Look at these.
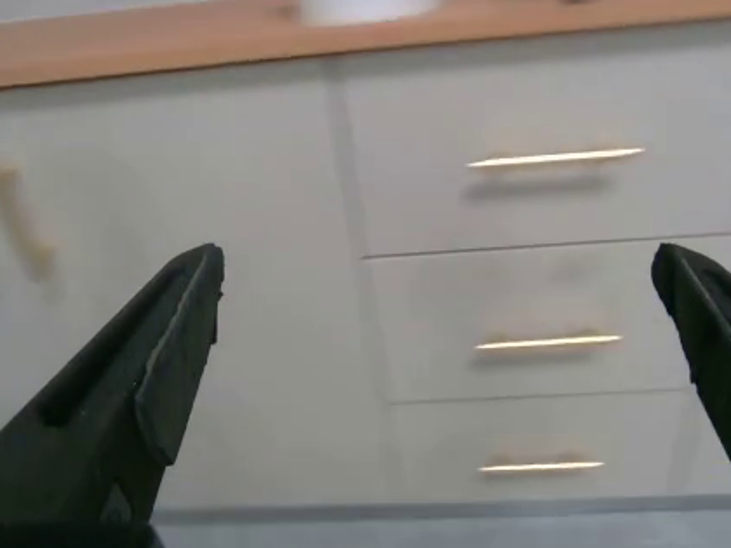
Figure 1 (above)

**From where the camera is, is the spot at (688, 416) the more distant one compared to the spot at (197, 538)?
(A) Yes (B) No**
B

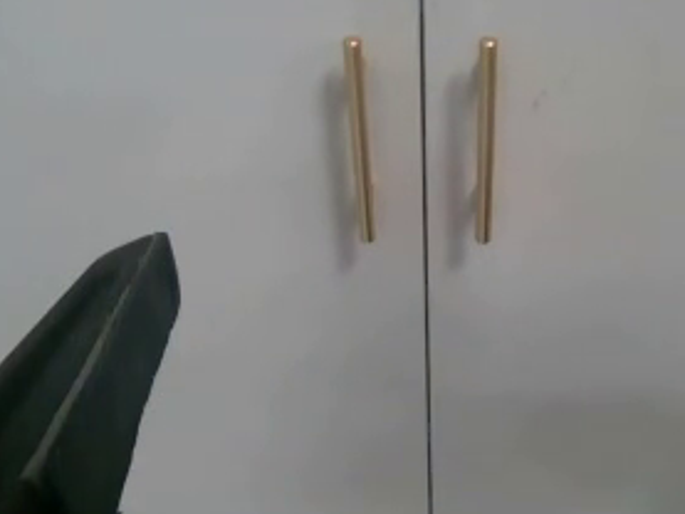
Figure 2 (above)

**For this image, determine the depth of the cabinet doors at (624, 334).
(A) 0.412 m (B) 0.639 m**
B

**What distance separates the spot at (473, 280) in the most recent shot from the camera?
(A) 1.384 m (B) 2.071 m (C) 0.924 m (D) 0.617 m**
D

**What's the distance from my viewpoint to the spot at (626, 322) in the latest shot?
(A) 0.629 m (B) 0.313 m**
A

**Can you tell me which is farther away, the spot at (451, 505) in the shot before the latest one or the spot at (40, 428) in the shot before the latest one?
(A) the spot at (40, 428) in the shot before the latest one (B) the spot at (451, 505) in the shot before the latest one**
B

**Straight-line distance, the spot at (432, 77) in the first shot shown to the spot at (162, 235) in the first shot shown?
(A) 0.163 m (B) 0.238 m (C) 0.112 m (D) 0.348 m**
D

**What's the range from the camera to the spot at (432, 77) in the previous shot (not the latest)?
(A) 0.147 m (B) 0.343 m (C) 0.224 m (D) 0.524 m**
D

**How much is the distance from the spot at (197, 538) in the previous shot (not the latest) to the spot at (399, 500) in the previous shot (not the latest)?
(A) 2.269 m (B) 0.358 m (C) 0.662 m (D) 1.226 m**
B

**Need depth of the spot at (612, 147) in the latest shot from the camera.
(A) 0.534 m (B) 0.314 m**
A

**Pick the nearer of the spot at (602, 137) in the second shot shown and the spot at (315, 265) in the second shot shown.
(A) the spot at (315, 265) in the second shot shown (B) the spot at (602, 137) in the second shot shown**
B

